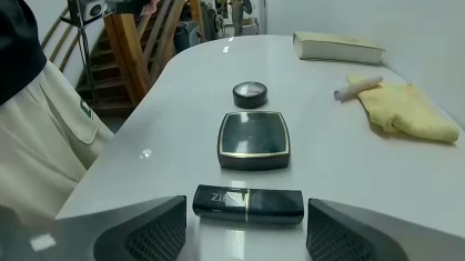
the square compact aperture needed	6.5 cm
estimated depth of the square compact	15.3 cm
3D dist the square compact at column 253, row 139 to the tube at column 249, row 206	6.3 cm
